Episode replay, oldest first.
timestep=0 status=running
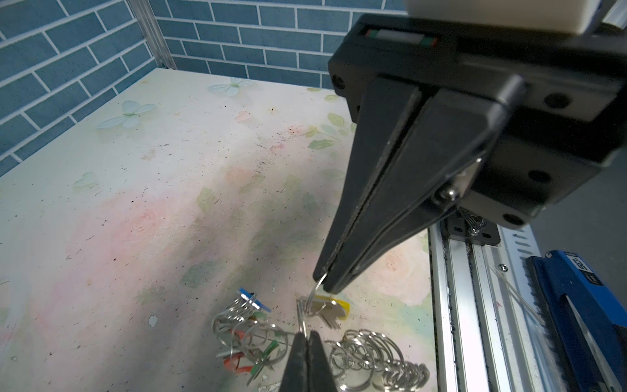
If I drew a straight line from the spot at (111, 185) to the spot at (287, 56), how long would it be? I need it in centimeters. About 47.8 cm.
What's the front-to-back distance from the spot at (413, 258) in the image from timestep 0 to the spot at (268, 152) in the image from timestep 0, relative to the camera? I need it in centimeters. About 12.0 cm.
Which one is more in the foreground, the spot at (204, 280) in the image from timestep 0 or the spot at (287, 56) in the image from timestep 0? The spot at (204, 280) in the image from timestep 0, by the look of it.
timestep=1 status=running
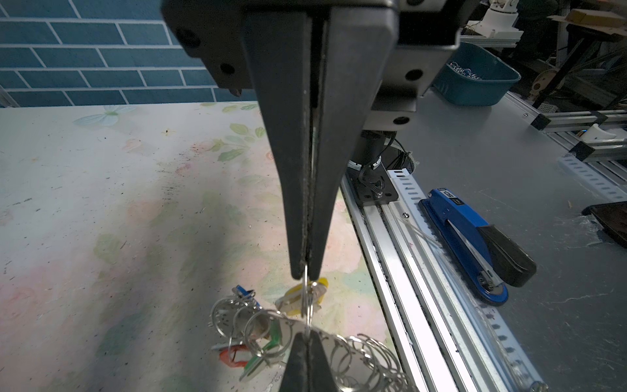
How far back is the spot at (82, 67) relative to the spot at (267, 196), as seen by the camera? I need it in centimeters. Something like 13.3 cm.
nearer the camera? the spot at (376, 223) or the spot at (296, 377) The spot at (296, 377) is the nearer one.
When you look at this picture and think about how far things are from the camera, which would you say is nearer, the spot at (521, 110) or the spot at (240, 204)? The spot at (240, 204) is closer to the camera.
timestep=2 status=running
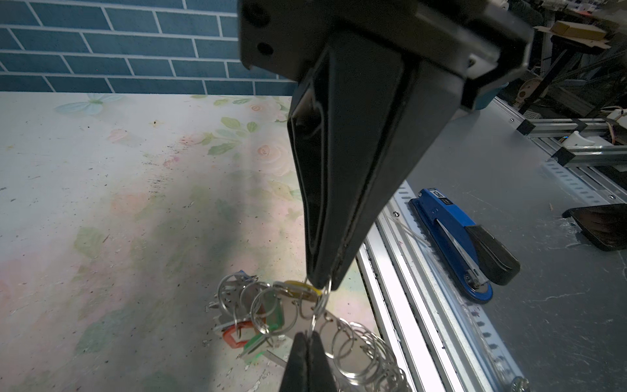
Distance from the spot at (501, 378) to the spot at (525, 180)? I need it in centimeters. It comes to 37.3 cm.
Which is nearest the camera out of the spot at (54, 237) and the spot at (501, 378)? It looks like the spot at (501, 378) is nearer.
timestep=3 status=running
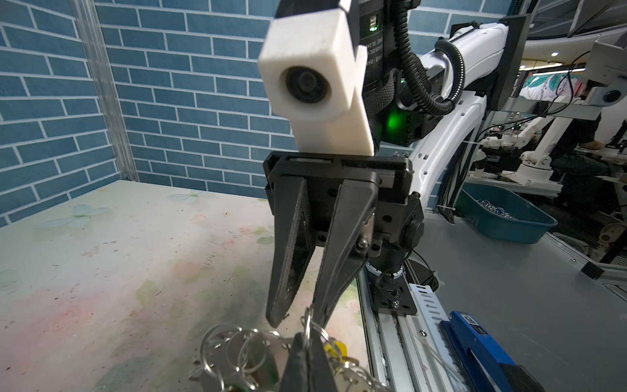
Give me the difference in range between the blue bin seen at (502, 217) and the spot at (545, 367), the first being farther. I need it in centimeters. 24.7 cm more distance.
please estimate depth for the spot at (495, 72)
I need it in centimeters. About 32.0 cm from the camera.
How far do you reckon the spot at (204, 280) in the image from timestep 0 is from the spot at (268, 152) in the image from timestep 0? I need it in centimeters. roughly 23.5 cm
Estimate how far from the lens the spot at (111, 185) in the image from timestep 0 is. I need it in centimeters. Close to 36.9 cm.
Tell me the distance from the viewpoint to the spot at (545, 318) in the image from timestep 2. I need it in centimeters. 26.9 cm, roughly.
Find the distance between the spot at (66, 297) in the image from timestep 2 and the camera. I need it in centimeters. 23.5 cm from the camera.
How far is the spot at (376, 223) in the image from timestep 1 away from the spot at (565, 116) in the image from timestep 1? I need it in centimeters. Somewhere around 59.5 cm.
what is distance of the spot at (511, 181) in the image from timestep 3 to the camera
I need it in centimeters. I'd say 102.0 cm.
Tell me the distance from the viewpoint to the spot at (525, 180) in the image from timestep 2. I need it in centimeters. 42.8 cm from the camera.
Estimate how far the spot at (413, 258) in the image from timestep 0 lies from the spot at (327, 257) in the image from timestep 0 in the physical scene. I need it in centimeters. Straight line: 24.7 cm.
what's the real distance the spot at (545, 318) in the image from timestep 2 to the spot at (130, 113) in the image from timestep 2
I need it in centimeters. 73.8 cm or so.
